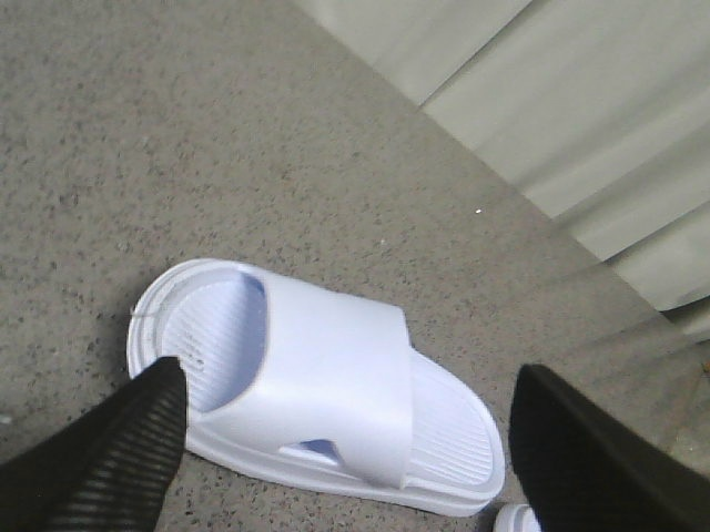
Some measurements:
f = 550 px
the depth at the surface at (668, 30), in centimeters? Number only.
55.1
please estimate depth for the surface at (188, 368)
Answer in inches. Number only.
9.0
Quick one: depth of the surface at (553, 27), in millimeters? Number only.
529
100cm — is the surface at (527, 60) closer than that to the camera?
yes
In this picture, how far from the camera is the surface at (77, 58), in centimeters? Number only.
29.9
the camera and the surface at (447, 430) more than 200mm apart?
yes
